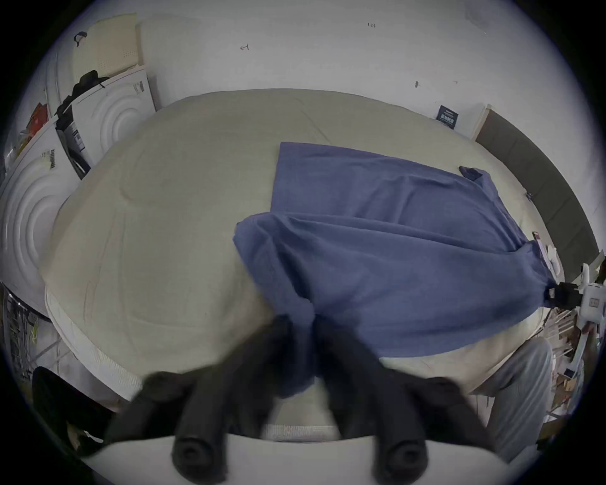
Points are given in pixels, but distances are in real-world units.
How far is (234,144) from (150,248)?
238mm

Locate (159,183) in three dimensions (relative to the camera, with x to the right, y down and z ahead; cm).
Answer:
(-24.6, -10.2, 23.0)

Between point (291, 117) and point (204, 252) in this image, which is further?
point (291, 117)

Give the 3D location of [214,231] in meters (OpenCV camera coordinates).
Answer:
(-0.100, -0.014, 0.185)

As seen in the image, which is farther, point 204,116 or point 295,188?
point 204,116

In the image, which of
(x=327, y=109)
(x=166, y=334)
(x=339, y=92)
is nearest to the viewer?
(x=166, y=334)

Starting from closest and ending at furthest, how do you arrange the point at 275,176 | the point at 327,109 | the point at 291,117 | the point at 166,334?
1. the point at 166,334
2. the point at 275,176
3. the point at 291,117
4. the point at 327,109

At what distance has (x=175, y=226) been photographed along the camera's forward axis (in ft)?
0.611

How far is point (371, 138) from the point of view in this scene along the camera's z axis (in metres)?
0.341

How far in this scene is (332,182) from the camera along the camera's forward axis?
224 millimetres

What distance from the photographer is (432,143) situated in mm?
412

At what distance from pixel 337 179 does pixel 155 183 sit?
303 millimetres

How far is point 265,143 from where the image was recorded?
0.291m

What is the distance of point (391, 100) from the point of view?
2.446ft

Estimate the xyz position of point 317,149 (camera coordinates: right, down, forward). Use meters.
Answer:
(0.023, -0.156, 0.272)

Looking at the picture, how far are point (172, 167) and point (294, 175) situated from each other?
23.5 cm

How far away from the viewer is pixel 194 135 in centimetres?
32.8

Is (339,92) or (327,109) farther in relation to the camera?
(339,92)

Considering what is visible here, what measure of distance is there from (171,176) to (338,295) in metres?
0.314

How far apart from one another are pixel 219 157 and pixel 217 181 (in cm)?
7.2

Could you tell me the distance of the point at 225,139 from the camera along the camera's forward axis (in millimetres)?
305

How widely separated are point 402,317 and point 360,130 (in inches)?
16.18

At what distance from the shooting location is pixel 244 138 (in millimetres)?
303
